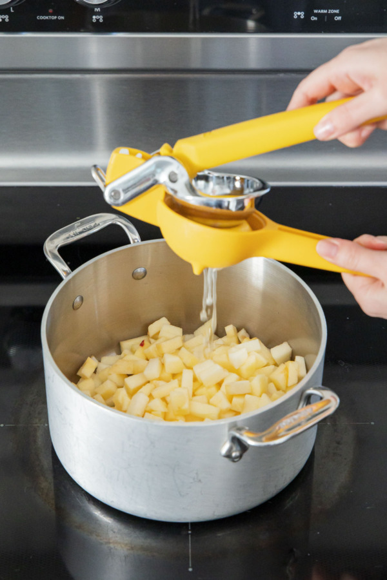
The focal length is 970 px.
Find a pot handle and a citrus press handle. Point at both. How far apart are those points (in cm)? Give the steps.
Pot handle: at (284, 424), depth ≈ 66.6 cm
Citrus press handle: at (292, 247), depth ≈ 72.7 cm
Offset across the image ≈ 12.5 cm
Depth offset = 72.7 − 66.6 = 6.1 cm
Distance = √(offset across the image² + depth offset²) = √(12.5² + 6.1²) = 13.9 cm
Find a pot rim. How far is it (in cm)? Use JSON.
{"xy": [178, 423], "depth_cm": 66.4}
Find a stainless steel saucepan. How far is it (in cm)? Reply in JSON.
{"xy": [176, 448], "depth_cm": 67.3}
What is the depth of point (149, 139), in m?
1.079
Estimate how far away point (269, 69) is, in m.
1.007
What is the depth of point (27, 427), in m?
0.802
